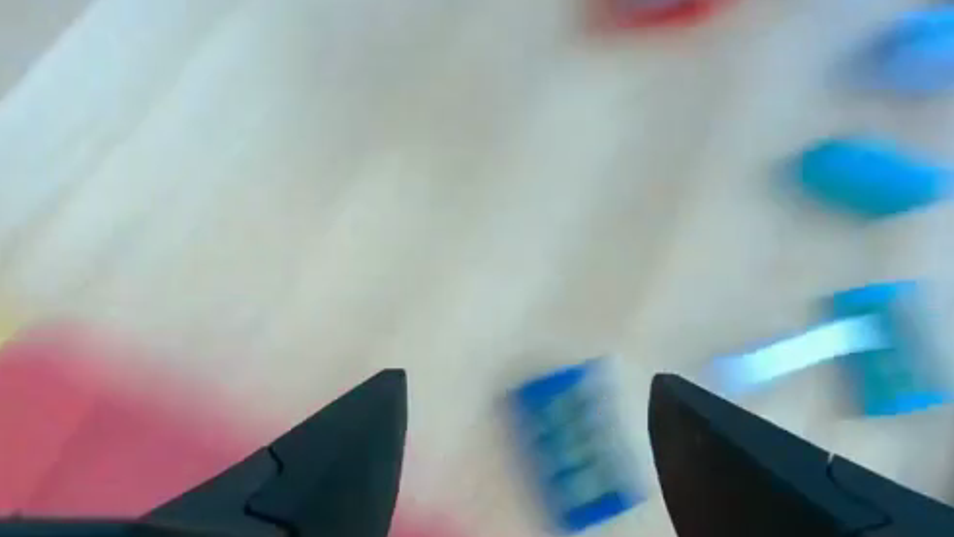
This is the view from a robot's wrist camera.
How much jaw opening does the blue block at (563, 419) require?
Answer: 0.040 m
How long is the blue block at (563, 419) physically?
Answer: 0.065 m
What depth would a depth sensor at the camera report for the blue block at (563, 419)?
Answer: 0.271 m
